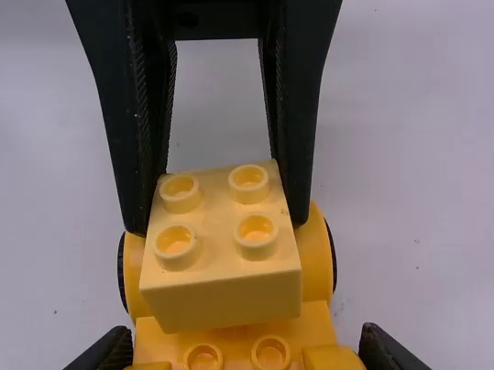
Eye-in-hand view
From the camera's view, the space between the pale yellow block @ (223, 304) and the black wheel lies on which side of the pale yellow block @ (223, 304), right or left?
(A) left
(B) right
(B)
If the black wheel started tipping sideways toward the pale yellow block @ (223, 304), which side of the black wheel, right or left as the camera sees it, would need a brace?
(A) right
(B) left
(B)
